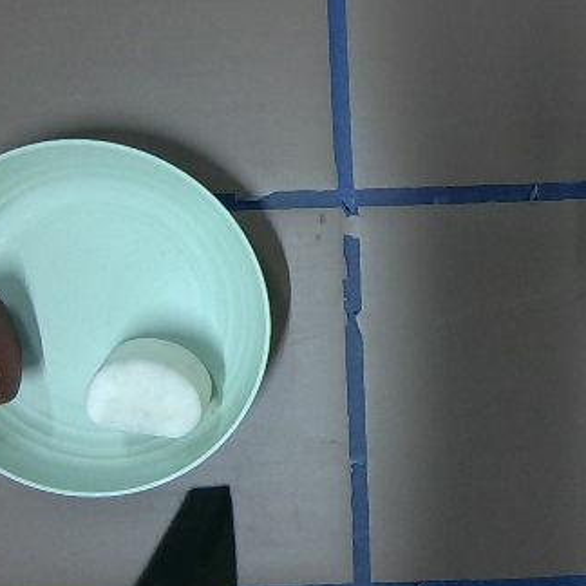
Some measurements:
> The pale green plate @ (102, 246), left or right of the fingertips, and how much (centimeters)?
19.3 centimeters to the left
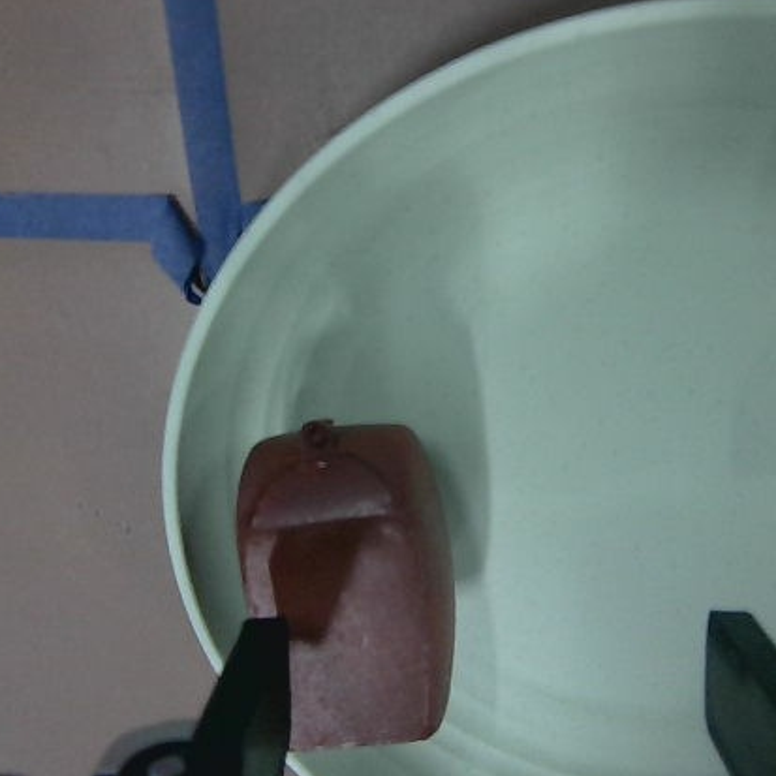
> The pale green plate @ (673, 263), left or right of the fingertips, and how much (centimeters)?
3.3 centimeters to the right
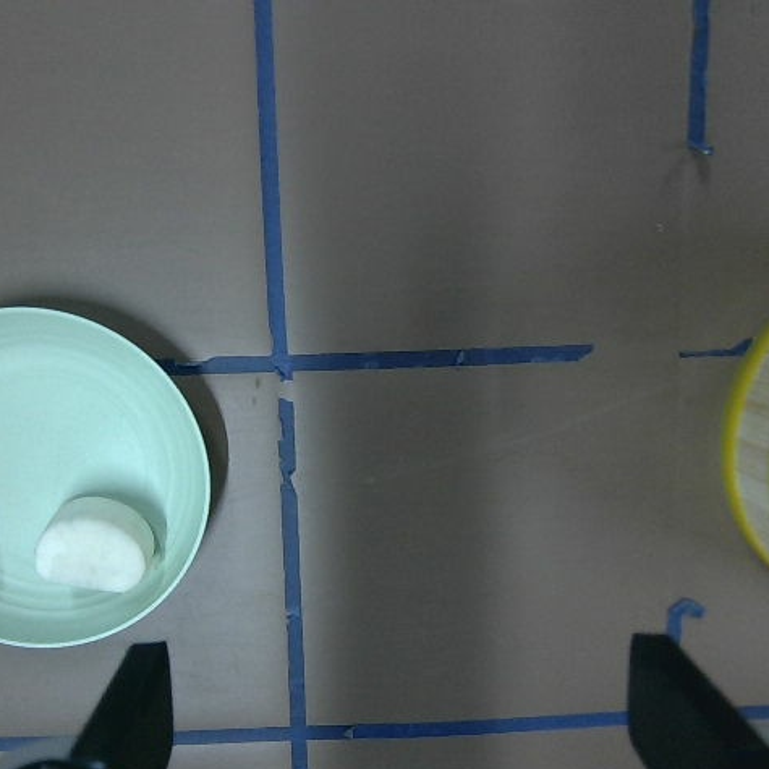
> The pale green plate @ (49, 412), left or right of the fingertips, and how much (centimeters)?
18.4 centimeters to the left
